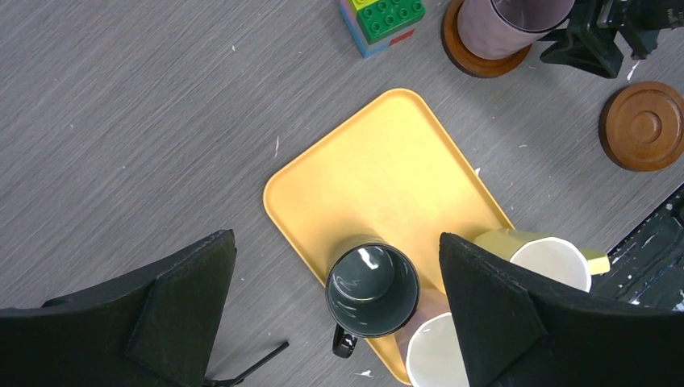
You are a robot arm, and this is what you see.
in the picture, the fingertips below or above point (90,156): below
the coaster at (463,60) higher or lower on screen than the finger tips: higher
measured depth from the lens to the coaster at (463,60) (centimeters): 40.4
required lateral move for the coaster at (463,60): right
